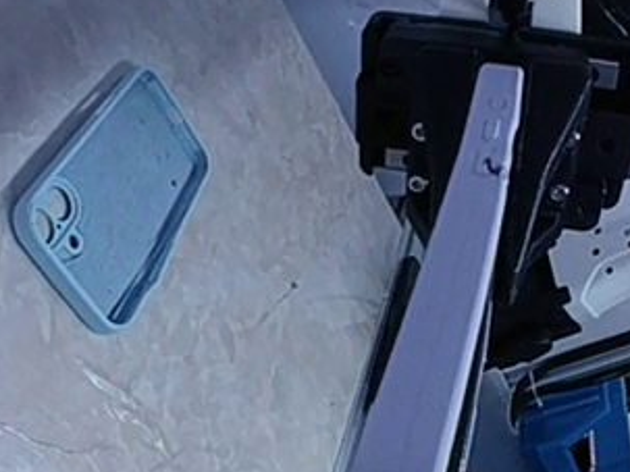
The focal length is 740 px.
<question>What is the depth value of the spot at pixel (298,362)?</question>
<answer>Around 46.7 centimeters.</answer>
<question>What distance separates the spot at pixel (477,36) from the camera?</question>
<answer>That's 23.5 centimeters.</answer>
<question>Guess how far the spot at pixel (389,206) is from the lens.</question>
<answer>71.6 centimeters.</answer>
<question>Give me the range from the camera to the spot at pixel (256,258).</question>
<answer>Roughly 46.4 centimeters from the viewpoint.</answer>
